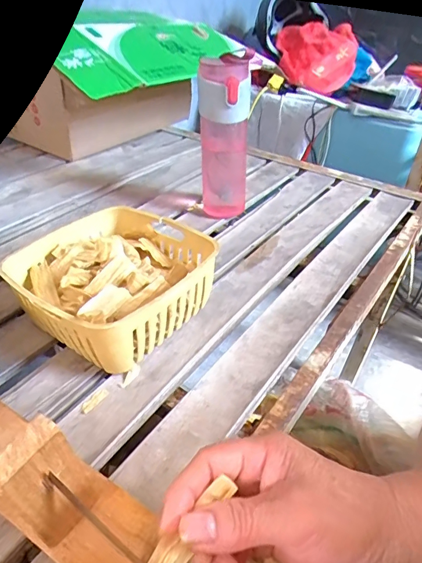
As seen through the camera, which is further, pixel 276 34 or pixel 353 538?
pixel 276 34

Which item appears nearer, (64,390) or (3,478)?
(3,478)

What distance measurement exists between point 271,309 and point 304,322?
42mm

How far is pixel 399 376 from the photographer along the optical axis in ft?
3.160

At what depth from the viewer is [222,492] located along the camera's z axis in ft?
0.757

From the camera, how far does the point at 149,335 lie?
42.2cm

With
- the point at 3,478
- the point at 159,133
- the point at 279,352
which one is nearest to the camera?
the point at 3,478

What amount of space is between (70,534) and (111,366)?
0.147 metres

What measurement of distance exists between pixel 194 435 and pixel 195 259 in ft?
0.659

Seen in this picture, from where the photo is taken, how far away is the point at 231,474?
237 millimetres

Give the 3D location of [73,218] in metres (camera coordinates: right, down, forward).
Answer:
(-0.213, -0.098, 0.667)

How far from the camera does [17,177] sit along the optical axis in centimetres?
75.9

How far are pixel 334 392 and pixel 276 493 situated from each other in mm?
551

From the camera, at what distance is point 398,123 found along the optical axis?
1111 mm

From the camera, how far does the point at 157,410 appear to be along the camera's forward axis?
419 millimetres

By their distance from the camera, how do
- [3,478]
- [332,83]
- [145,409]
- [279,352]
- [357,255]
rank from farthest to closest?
[332,83] → [357,255] → [279,352] → [145,409] → [3,478]

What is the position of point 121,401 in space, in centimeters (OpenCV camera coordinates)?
(-8.4, 11.2, 40.4)

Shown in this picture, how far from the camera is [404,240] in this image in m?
0.638

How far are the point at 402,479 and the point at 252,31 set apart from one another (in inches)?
55.42

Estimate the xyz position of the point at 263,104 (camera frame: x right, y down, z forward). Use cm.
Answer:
(15.4, -51.7, 125.5)

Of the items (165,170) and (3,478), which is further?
(165,170)

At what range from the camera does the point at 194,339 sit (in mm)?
464

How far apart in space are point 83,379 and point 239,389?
0.153 meters
